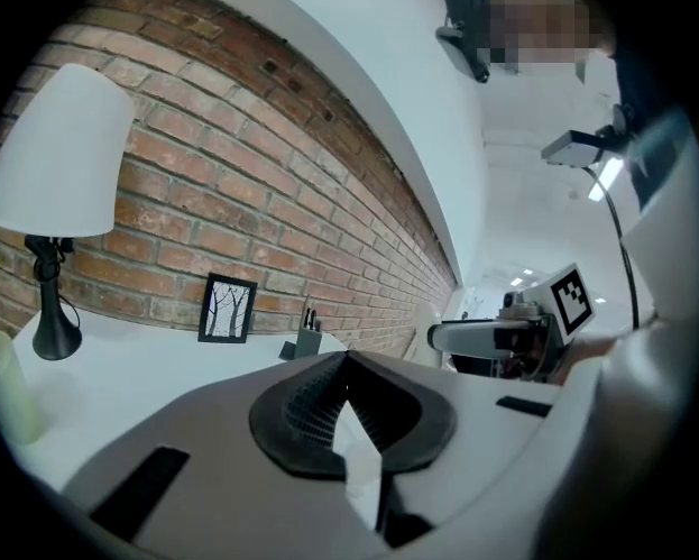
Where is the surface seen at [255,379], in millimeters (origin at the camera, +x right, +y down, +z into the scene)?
(-46, 50, 70)

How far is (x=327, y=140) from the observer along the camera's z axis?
0.366m

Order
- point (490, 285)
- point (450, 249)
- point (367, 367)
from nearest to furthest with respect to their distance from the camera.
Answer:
point (367, 367)
point (450, 249)
point (490, 285)

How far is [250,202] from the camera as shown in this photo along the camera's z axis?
12.09 inches

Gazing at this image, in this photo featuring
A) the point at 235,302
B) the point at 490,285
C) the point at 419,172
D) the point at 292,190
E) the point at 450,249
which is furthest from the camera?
the point at 490,285

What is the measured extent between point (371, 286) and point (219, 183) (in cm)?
64.3

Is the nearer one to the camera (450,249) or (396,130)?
(396,130)

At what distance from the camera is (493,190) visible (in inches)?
89.97

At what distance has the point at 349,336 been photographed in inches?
29.57

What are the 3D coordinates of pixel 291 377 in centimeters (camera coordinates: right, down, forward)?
(-2.9, 4.8, 7.5)

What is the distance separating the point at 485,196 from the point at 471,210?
51.66 inches

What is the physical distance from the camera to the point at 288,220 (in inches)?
15.10

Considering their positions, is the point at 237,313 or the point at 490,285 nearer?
the point at 237,313

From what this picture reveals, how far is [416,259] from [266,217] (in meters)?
0.910

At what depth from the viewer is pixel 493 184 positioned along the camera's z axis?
7.095 ft

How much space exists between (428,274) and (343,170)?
110.9cm

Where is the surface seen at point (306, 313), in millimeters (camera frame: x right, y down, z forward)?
(-111, 88, 430)

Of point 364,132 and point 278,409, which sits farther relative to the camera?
point 364,132

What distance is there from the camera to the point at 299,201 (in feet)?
1.257

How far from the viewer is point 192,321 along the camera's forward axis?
0.942 ft

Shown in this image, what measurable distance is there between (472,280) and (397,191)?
9.582ft

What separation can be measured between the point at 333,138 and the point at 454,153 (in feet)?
2.343

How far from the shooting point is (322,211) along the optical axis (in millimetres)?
441
